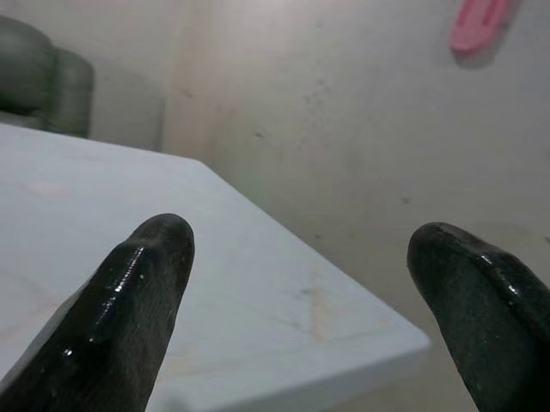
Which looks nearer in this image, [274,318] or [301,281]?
[274,318]

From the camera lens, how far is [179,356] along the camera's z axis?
0.24 m

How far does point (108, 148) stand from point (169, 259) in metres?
0.75

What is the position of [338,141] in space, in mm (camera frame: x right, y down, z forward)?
(143, -160, 855)

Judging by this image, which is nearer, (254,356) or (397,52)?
(254,356)

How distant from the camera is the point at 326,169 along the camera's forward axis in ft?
2.87

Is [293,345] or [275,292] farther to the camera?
[275,292]

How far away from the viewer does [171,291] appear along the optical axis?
0.277 ft

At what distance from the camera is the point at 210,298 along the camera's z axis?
0.33m

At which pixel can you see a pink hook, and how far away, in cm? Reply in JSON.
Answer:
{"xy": [476, 22], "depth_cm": 63.5}

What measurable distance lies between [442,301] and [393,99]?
2.508 ft

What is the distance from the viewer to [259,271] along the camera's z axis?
420 millimetres

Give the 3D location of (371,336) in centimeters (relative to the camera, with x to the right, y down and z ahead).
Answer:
(9.3, 13.3, 35.5)

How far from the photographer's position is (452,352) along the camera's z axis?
0.08m

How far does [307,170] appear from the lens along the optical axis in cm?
92.4

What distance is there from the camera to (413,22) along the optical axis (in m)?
0.76

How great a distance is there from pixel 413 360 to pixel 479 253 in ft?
1.07

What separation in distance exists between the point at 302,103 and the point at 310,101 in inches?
1.20
